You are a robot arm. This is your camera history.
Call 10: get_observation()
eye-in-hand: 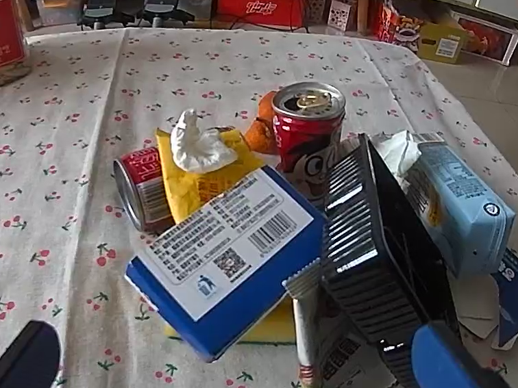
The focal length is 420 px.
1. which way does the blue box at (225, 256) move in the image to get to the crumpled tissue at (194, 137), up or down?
up
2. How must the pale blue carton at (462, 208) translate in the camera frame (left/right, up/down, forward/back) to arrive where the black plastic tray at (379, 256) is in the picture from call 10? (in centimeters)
8.1 centimeters to the left, 1.7 centimeters down, 7.7 centimeters back
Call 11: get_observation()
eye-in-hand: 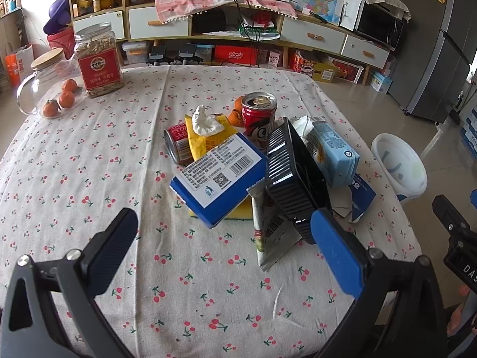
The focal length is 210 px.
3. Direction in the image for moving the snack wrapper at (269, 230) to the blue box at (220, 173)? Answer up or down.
up
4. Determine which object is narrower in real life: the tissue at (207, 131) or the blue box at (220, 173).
the tissue
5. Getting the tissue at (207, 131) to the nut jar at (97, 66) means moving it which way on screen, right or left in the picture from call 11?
left
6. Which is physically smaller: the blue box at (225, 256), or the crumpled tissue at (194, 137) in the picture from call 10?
the crumpled tissue
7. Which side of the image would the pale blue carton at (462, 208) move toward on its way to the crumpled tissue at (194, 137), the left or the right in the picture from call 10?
left
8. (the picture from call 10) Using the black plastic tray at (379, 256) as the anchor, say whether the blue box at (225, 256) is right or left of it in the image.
left
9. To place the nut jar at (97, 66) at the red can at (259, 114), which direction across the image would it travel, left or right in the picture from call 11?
right
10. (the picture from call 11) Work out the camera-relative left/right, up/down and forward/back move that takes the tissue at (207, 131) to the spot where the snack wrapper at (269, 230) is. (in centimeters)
6.8 centimeters to the right, 10.8 centimeters down, 2.2 centimeters back
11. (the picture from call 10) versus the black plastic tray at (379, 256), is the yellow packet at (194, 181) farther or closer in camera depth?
farther
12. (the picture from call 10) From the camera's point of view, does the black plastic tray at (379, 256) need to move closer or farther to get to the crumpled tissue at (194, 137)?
farther
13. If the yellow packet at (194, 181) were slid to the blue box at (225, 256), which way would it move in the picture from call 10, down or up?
down
